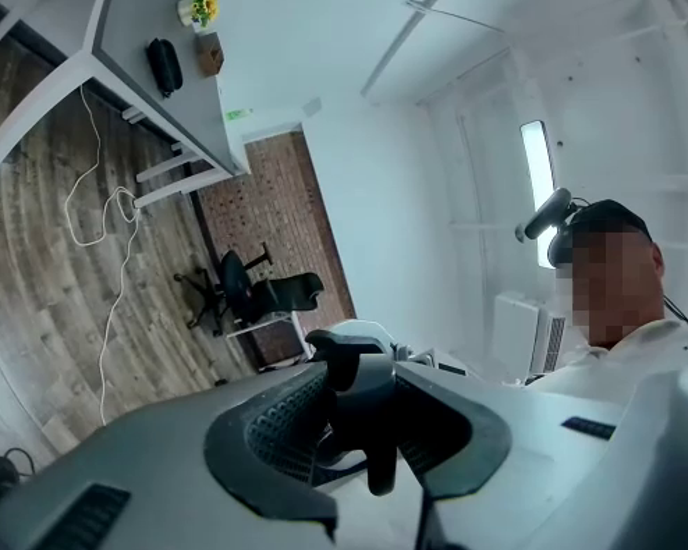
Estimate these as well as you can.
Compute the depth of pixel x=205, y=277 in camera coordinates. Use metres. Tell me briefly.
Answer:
Estimated at 1.82 m.
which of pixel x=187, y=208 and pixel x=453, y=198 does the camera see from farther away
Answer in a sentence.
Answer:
Pixel x=453, y=198 sits farther back.
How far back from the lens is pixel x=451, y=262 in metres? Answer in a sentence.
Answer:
I'd estimate 2.88 m.
